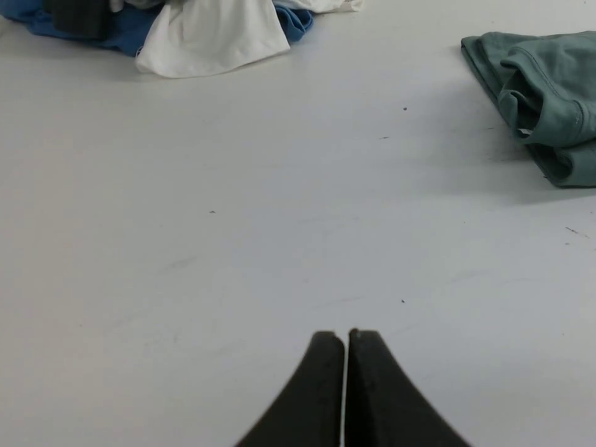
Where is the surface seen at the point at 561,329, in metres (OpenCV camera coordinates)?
(0.131, 0.053, 0.272)

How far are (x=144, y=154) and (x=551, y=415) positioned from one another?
32.8 cm

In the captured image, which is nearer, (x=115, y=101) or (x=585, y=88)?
(x=585, y=88)

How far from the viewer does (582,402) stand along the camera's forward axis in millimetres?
241

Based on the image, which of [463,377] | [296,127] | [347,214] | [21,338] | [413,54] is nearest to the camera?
[463,377]

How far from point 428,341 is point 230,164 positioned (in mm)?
206

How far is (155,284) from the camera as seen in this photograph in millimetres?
324

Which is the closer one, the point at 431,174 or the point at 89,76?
the point at 431,174

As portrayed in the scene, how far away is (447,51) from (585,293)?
31.5 cm

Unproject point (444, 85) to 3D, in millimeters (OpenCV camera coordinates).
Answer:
(126, -120, 480)

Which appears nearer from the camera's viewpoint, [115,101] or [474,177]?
[474,177]

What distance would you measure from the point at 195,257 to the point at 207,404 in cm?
10.2

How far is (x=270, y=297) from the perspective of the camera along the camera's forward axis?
30.7cm

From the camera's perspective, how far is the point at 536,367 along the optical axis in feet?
0.84

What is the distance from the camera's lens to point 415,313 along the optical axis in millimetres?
289

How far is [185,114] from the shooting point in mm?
478

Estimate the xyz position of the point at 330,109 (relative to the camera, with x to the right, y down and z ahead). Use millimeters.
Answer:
(27, -94, 464)

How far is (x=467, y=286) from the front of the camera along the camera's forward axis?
30.0 cm

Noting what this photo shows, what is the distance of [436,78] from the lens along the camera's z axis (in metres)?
0.49

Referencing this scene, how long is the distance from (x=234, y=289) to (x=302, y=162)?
5.09 inches

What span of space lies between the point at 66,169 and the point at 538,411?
355mm

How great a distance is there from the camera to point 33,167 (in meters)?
0.43

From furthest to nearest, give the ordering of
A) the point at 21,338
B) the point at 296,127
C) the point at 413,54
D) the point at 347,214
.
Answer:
1. the point at 413,54
2. the point at 296,127
3. the point at 347,214
4. the point at 21,338
